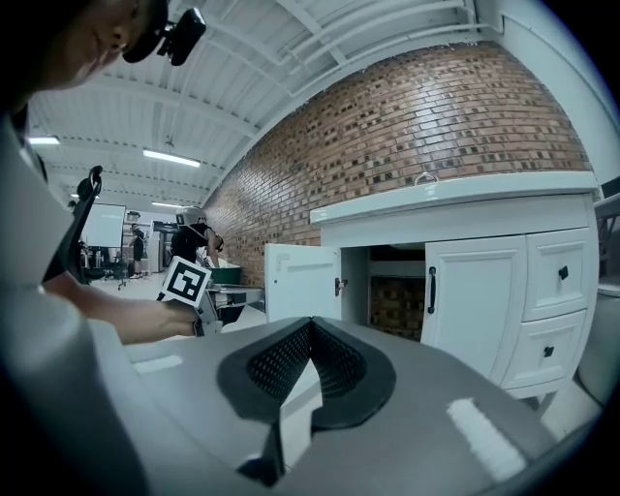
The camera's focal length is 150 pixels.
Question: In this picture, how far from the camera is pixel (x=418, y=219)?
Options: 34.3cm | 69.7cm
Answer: 34.3cm

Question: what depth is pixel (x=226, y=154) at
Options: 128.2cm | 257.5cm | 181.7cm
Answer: 257.5cm

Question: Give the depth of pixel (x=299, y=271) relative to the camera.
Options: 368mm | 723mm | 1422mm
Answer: 368mm

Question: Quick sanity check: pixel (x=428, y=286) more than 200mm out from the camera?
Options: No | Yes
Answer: Yes

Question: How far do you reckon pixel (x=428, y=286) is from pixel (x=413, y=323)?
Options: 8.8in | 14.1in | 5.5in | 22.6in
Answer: 22.6in

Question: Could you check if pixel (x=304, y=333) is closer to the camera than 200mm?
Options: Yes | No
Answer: Yes

